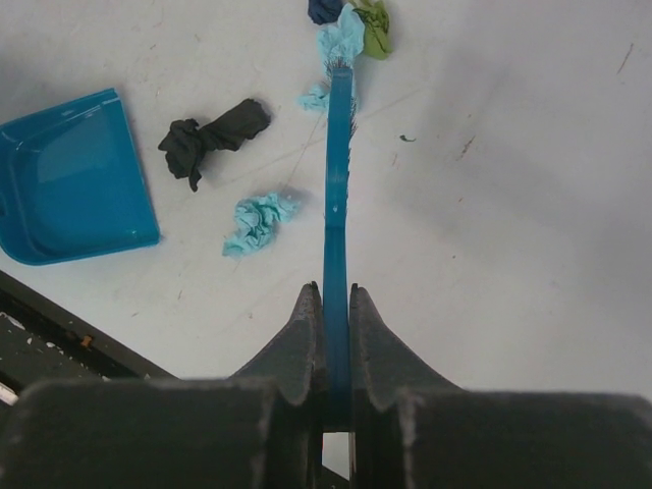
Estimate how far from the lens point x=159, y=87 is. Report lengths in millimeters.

359 mm

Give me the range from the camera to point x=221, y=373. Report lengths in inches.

13.6 in

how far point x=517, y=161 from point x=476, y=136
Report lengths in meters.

0.037 m

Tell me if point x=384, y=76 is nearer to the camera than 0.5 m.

Yep

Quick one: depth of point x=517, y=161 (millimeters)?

331 mm

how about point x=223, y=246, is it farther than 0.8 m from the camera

Nope

